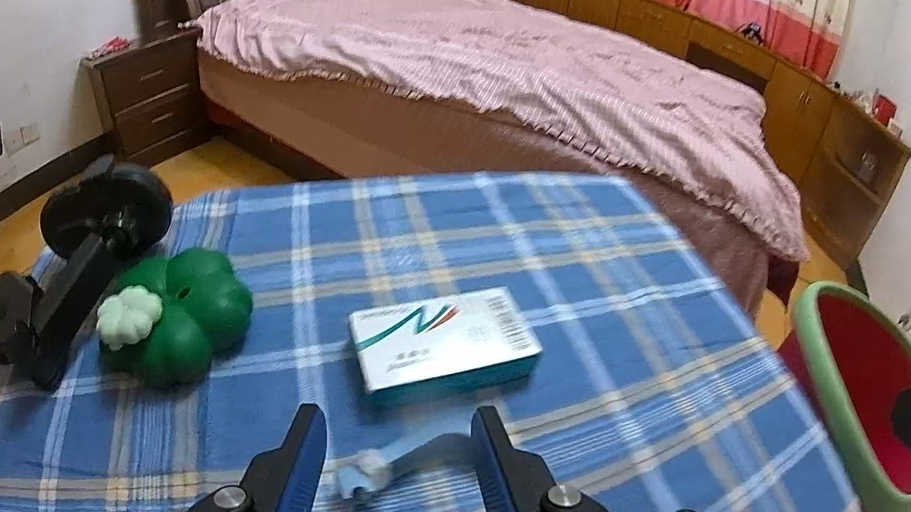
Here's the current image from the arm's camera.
Question: Estimate the physical length of the box at x=472, y=340 from the picture. (Unit: centimeters)
Answer: 8.8 centimeters

Question: At what distance from the camera does the green toy at x=205, y=306 appear in centimeters?
Answer: 21.0 centimeters

